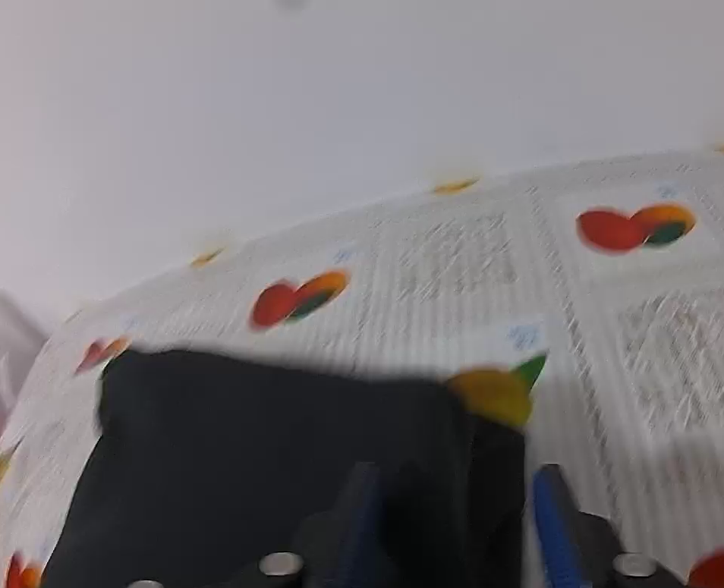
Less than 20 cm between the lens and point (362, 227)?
no
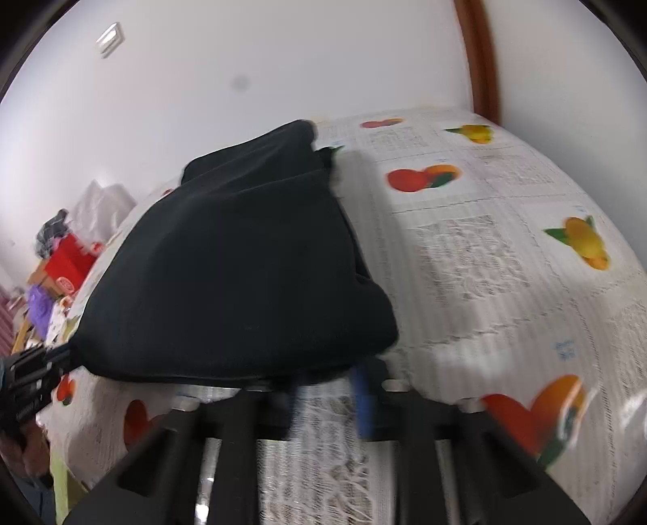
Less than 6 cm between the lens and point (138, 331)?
no
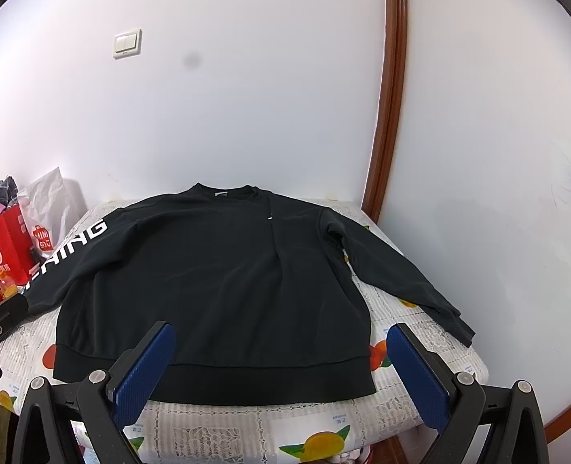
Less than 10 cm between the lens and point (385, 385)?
no
